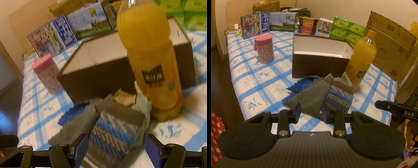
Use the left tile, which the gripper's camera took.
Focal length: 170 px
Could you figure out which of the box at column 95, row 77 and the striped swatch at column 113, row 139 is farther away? The box, it's more distant.
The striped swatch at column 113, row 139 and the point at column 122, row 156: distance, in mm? Around 35 mm.
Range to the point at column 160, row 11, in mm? About 237 mm.
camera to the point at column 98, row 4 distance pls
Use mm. Approximately 937 mm.
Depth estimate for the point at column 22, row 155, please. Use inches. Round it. It's 3 in away.
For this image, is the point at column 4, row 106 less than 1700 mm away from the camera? no
